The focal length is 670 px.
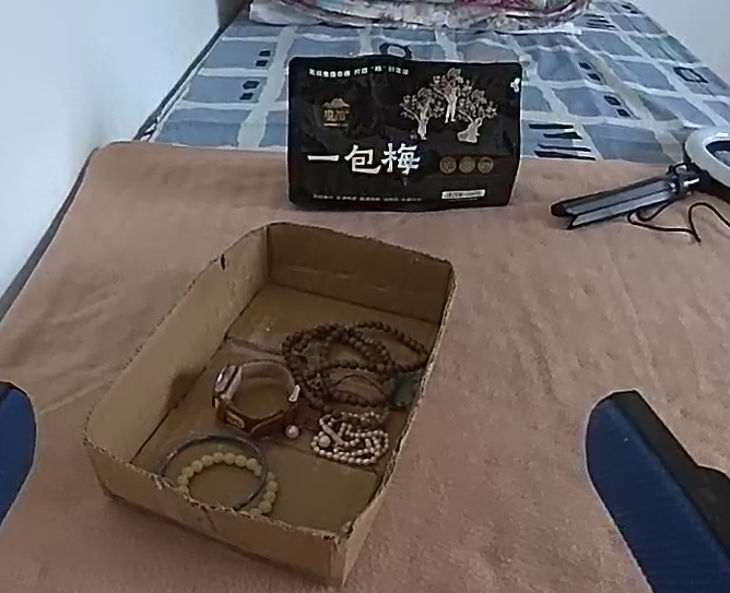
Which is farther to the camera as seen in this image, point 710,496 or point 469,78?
point 469,78

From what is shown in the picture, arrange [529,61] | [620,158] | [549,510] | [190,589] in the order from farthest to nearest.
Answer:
[529,61] → [620,158] → [549,510] → [190,589]

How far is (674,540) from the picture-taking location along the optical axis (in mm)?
91

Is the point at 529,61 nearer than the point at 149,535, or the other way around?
the point at 149,535

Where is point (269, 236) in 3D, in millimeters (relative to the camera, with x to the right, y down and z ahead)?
(-78, -49, 543)

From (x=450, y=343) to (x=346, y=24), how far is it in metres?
0.908

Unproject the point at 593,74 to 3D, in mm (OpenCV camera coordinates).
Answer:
(406, -373, 1083)

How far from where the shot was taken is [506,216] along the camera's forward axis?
0.678 m

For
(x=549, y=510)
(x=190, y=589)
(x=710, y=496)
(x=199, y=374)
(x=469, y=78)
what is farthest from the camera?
(x=469, y=78)

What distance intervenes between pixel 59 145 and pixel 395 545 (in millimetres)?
512

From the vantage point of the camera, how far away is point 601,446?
0.387 feet

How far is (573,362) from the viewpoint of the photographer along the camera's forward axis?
510 millimetres

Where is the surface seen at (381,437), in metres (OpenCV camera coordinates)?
(0.012, 0.093, 0.438)

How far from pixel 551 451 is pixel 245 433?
20.5 cm

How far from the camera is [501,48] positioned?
1163 mm

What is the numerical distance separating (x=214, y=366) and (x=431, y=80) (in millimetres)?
339

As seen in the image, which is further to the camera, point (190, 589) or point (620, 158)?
point (620, 158)

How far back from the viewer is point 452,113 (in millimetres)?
638

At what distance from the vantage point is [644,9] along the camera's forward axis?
1637 millimetres

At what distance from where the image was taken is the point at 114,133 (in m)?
0.773

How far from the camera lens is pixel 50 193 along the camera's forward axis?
2.051 feet

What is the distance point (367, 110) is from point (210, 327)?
271 millimetres
